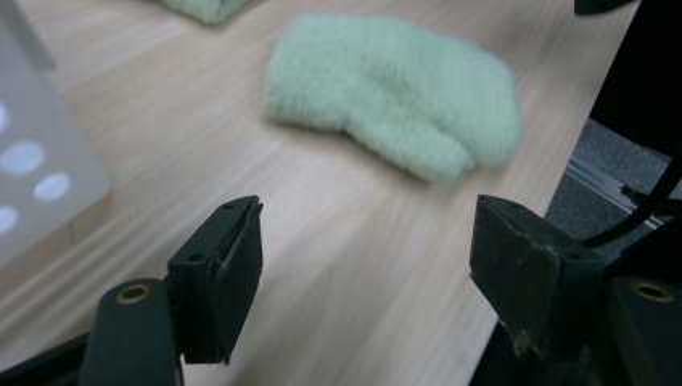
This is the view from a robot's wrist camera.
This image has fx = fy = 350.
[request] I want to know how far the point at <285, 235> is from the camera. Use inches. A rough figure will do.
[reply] roughly 5 inches
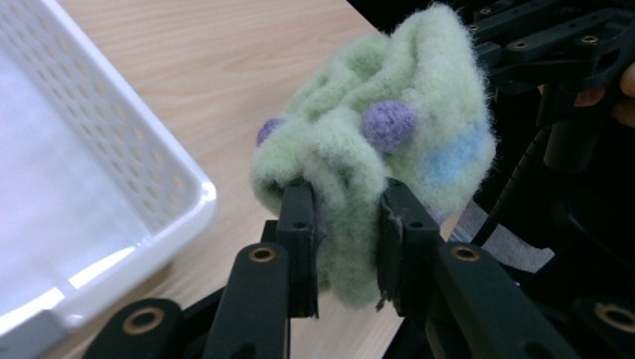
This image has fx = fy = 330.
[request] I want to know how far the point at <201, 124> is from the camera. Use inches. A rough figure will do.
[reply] roughly 10 inches
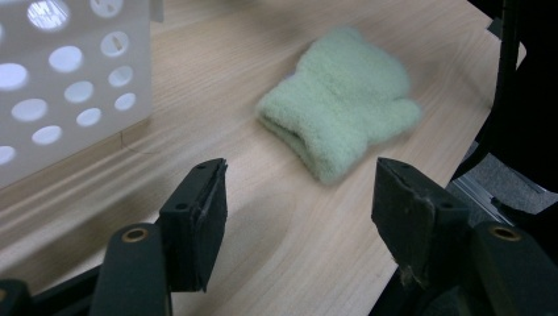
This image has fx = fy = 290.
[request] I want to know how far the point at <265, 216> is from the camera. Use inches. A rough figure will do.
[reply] roughly 5 inches
